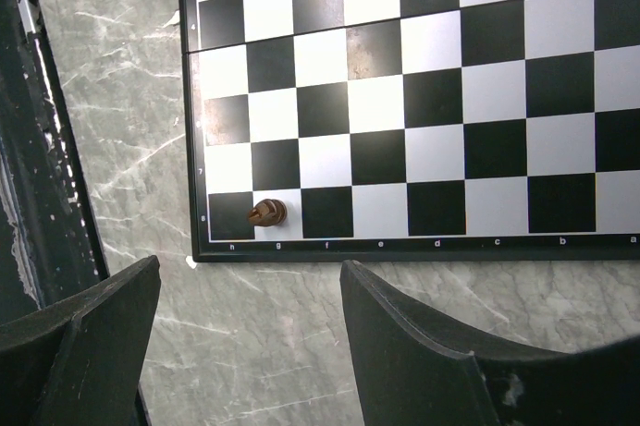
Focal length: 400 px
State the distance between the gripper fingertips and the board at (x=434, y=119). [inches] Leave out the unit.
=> 5.9
